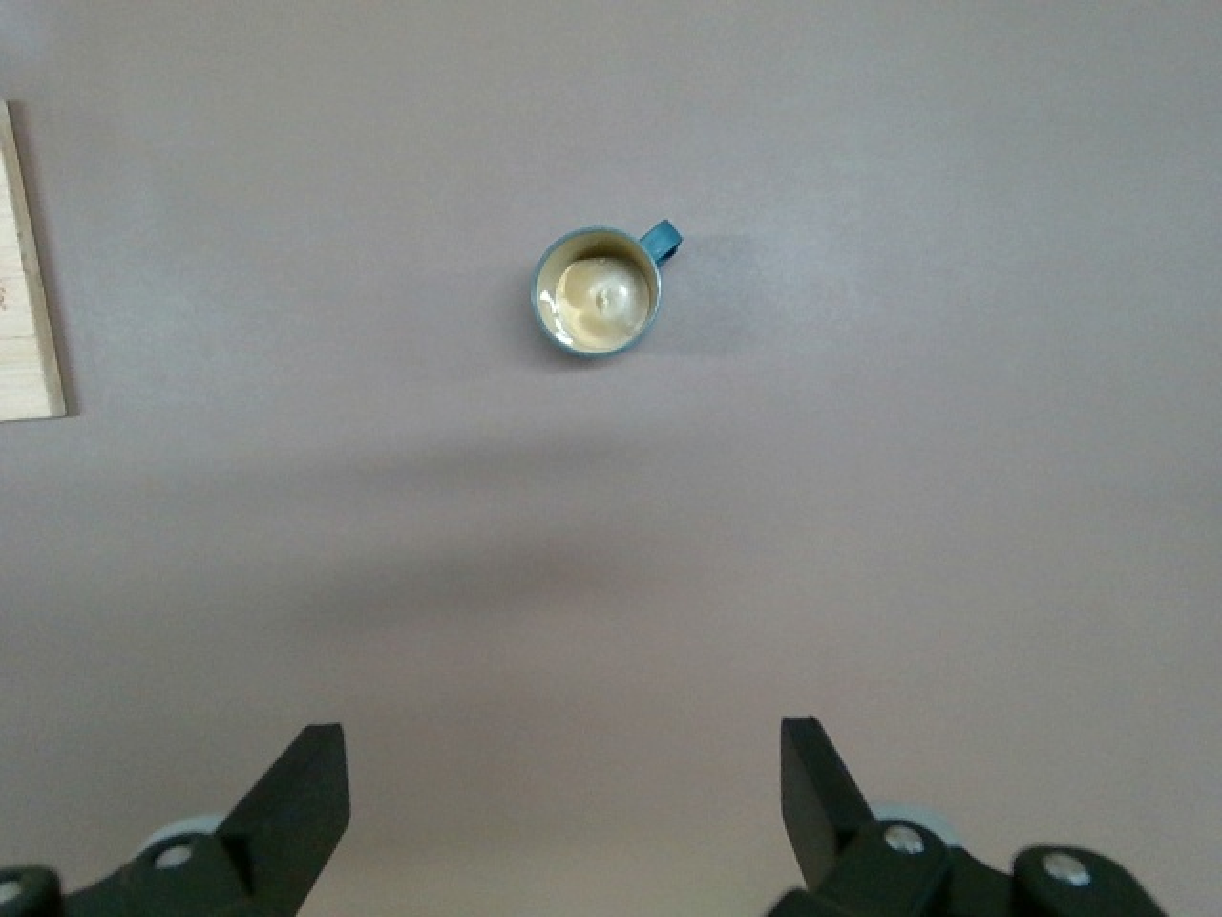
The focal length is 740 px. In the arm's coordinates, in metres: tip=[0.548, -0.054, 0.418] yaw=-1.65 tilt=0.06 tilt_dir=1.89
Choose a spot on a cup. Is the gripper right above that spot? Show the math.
Cup: at (596, 297)
Spot straight below the gripper: (626, 462)
Offset right in the image ≈ -0.021 m
Offset up in the image ≈ 0.128 m
Image right, in the arm's axes = (cos(yaw), sin(yaw)) = (cos(-1.65), sin(-1.65)) = (-0.079, -0.997)
Image up, in the arm's axes = (-sin(yaw), cos(yaw)) = (0.997, -0.079)
Move = offset right × image right + offset up × image up = -0.021 × (-0.079, -0.997) + 0.128 × (0.997, -0.079) = (0.129, 0.011) m
New position = tip + move = (0.548, -0.054) + (0.129, 0.011) = (0.677, -0.043) m
Length of the move = √(0.129² + 0.011²) = 0.129 m
Lined up (within 0.02 m)? 0.129 ≥ 0.02, so no
